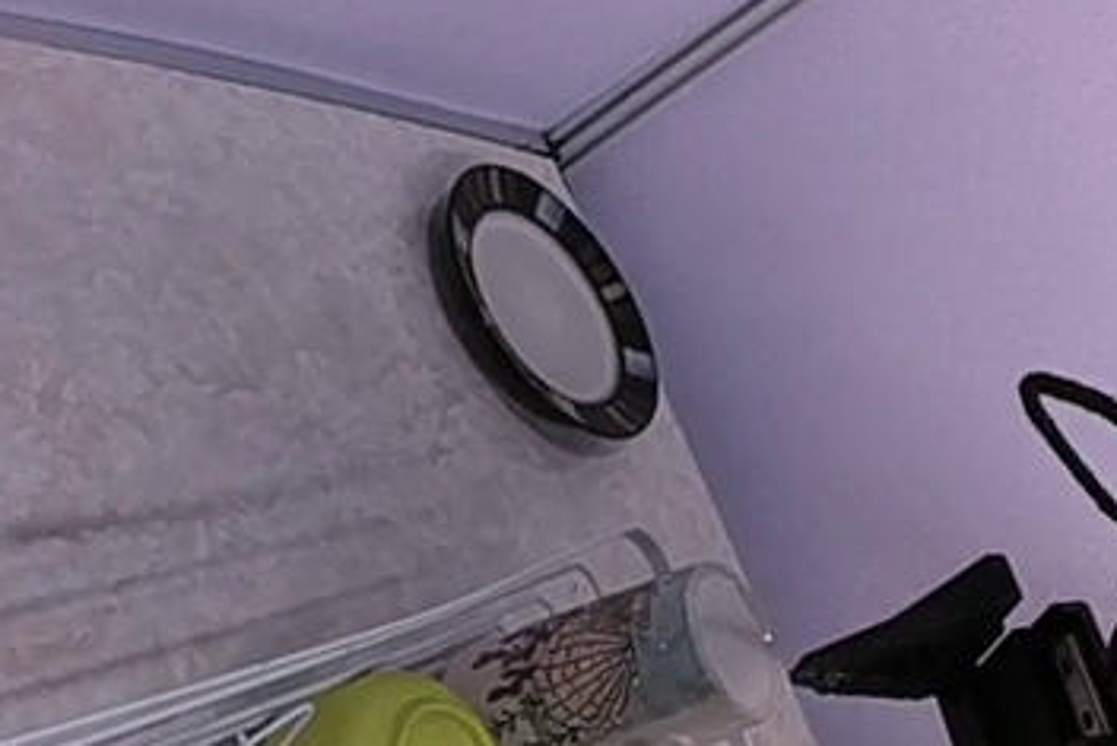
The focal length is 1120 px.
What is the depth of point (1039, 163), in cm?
77.0
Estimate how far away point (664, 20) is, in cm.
88.4
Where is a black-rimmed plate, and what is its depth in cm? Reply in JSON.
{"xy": [534, 296], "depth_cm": 82.0}
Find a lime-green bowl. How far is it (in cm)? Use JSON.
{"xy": [395, 741], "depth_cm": 42.5}
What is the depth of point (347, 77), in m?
0.792
